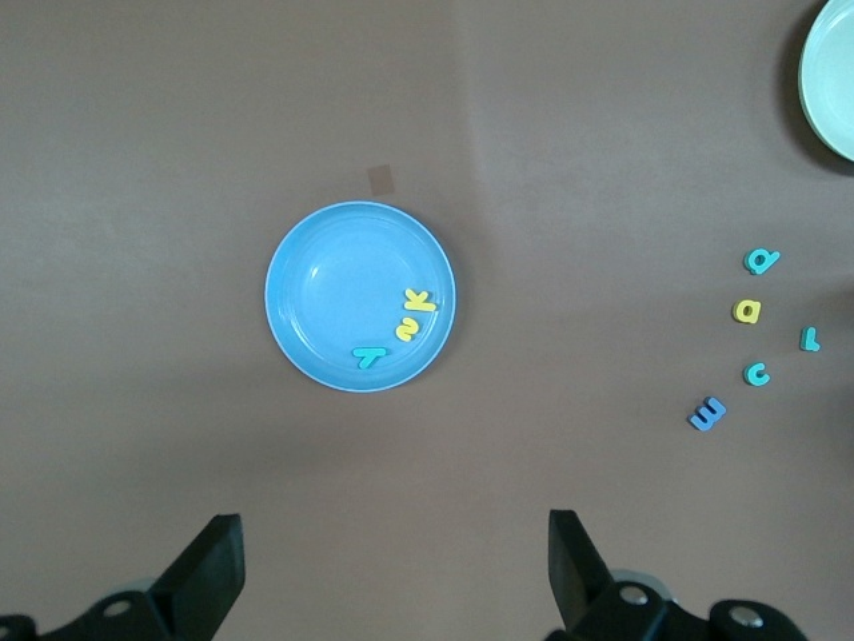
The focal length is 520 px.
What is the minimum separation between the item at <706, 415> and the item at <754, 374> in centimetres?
3.7 centimeters
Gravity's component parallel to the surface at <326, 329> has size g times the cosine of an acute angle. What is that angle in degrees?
88 degrees
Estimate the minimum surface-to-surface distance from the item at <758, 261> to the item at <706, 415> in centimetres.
14.0 centimeters
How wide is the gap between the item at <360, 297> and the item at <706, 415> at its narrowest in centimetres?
28.6 centimeters
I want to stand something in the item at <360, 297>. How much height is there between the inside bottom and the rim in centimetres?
1.8 centimeters
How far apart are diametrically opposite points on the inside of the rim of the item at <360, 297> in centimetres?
18.7 centimeters
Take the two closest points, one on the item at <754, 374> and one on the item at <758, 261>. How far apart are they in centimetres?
10.0 centimeters
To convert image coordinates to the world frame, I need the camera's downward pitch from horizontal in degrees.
83 degrees
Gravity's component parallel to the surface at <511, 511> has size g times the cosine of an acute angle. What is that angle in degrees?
90 degrees
